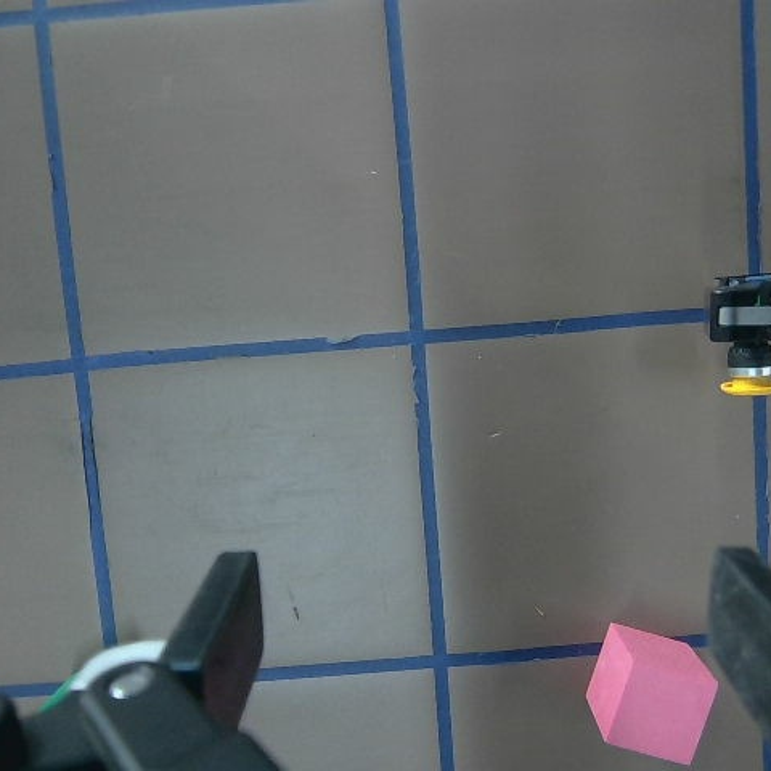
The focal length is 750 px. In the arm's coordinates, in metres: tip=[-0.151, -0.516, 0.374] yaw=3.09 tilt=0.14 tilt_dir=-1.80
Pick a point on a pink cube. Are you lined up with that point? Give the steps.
Pink cube: pixel (651, 691)
Spot straight below the gripper: (446, 402)
Gap right in the picture ≈ 0.129 m
Gap up in the picture ≈ -0.183 m
Picture right, in the arm's axes = (cos(yaw), sin(yaw)) = (cos(3.09), sin(3.09)) = (-0.999, 0.052)
Picture up, in the arm's axes = (-sin(yaw), cos(yaw)) = (-0.052, -0.999)
Move = gap right · picture right + gap up · picture up = 0.129 · (-0.999, 0.052) + (-0.183) · (-0.052, -0.999) = (-0.119, 0.190) m
New position = tip + move = (-0.151, -0.516) + (-0.119, 0.190) = (-0.270, -0.326) m
Distance to move = √((-0.119)² + 0.190²) = 0.224 m
Lined up (within 0.02 m)? 0.224 ≥ 0.02, so no
